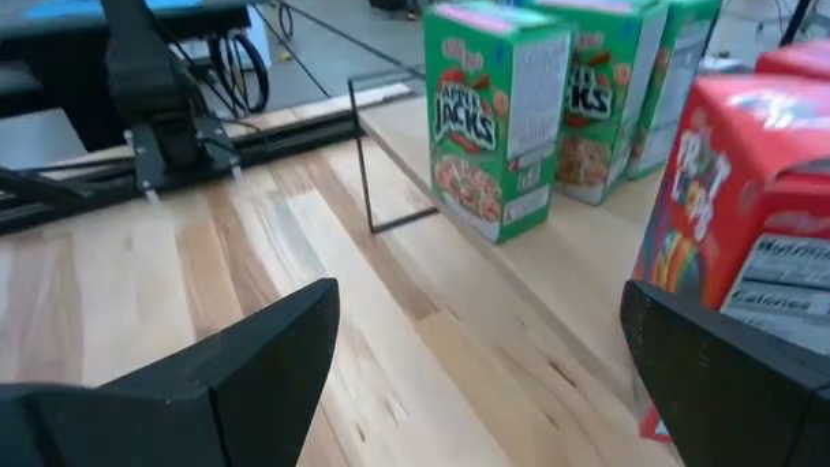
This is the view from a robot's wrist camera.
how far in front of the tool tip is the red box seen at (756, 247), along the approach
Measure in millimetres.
~6 millimetres
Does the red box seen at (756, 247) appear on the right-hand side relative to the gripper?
yes
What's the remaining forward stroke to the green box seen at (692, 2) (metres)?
~0.188 metres
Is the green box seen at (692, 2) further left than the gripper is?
no
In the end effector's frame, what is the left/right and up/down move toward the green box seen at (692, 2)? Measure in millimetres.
134 millimetres right, 88 millimetres up
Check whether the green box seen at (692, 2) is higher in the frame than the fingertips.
yes
